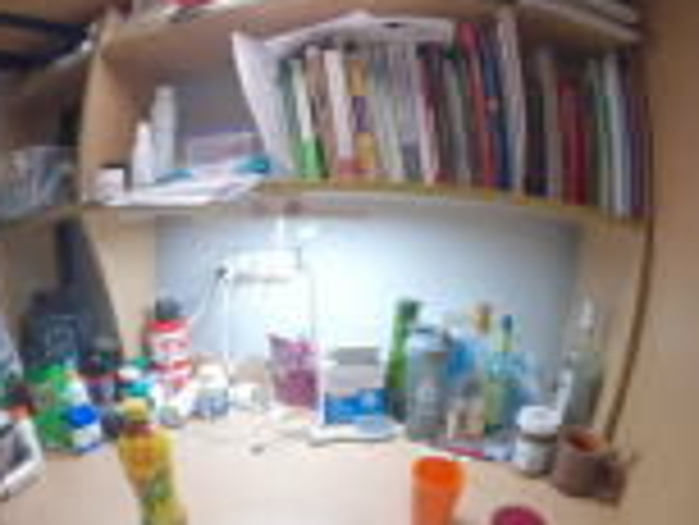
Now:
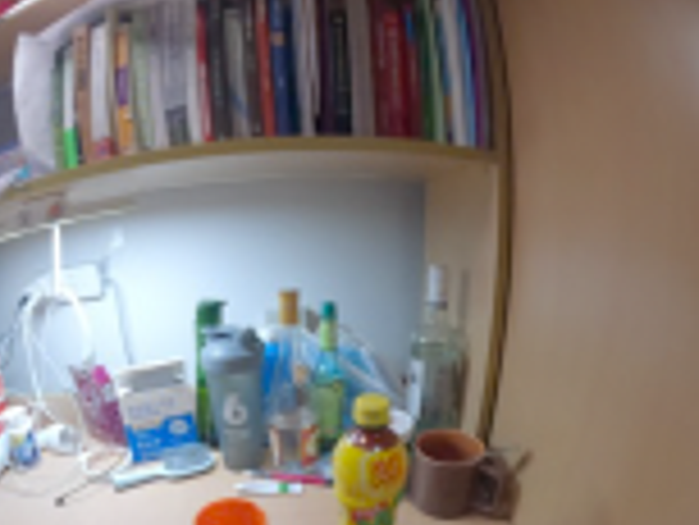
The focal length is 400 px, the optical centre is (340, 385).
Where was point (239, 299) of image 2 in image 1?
[419, 298]
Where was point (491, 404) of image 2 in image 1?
[616, 413]
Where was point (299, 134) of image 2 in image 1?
[510, 191]
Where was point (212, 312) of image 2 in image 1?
[411, 310]
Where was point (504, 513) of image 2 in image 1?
[613, 500]
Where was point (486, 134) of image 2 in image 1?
[637, 206]
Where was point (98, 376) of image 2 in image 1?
[302, 348]
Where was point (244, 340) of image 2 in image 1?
[443, 338]
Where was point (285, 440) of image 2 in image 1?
[460, 420]
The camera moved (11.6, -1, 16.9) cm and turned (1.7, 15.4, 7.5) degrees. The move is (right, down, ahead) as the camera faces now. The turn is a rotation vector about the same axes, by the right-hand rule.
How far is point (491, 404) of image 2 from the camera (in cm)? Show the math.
Same point in image 1: (616, 413)
Lens distortion: too large to triangulate
Estimated depth ≈ 55.0 cm
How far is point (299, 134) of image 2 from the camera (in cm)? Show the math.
Same point in image 1: (510, 191)
Lens distortion: too large to triangulate
Estimated depth ≈ 39.2 cm
